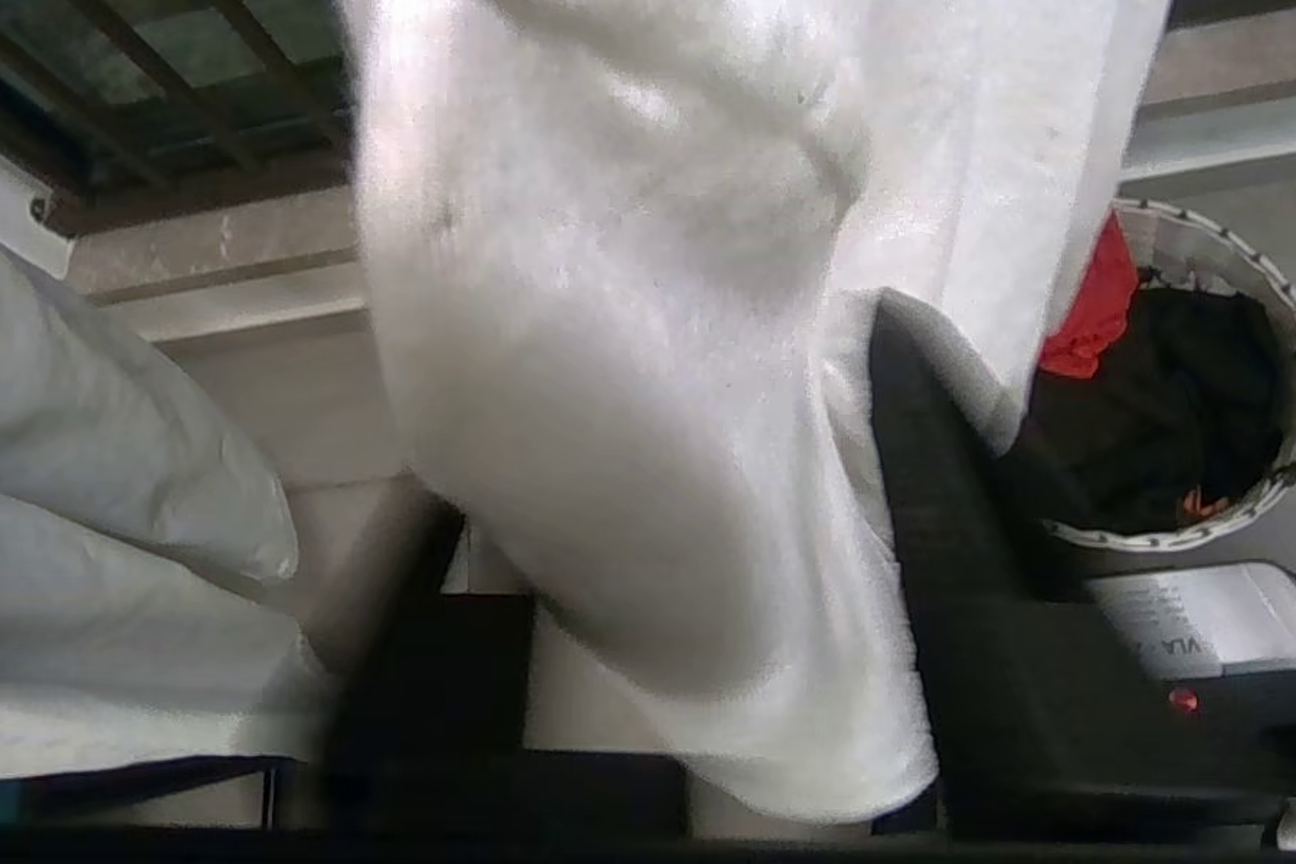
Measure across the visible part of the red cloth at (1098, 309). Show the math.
Real size ≈ 12.9 cm
Edge pixels: (1066, 375), (1128, 251)
Size in pixels = √((1128 - 1066)² + (375 - 251)²) = 139 px
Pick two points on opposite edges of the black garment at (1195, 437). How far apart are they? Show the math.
Real size ≈ 18.4 cm
Edge pixels: (1120, 339), (1240, 495)
Size in pixels = √((1240 - 1120)² + (495 - 339)²) = 197 px
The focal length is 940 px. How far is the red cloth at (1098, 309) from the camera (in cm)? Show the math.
Distance = focal length × real size / size in pixels = 940 × 12.9 / 139 = 87.2 cm
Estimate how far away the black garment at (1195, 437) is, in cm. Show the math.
Distance = focal length × real size / size in pixels = 940 × 18.4 / 197 = 87.8 cm
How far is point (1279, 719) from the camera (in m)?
0.83
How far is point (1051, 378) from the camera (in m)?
0.87
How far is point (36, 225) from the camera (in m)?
1.21
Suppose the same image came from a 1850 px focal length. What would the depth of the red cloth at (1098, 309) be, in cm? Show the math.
Distance = focal length × real size / size in pixels = 1850 × 12.9 / 139 = 171.7 cm
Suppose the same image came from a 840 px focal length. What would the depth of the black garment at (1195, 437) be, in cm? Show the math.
Distance = focal length × real size / size in pixels = 840 × 18.4 / 197 = 78.5 cm
